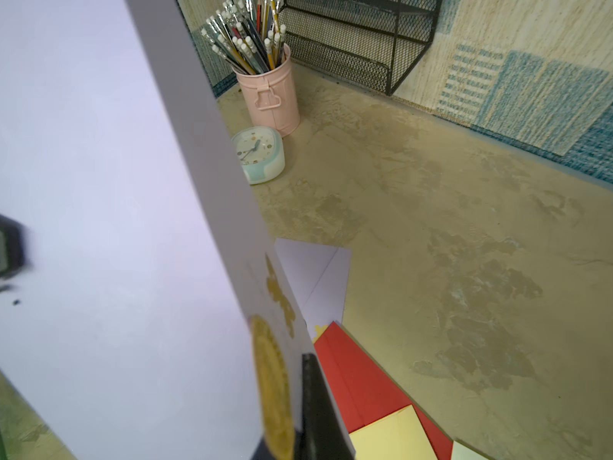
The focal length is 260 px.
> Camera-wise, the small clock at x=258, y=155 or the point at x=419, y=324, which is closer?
the point at x=419, y=324
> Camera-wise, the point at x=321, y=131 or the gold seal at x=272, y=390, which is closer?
the gold seal at x=272, y=390
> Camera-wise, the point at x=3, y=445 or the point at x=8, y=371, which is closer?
the point at x=8, y=371
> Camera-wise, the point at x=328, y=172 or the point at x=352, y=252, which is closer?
the point at x=352, y=252
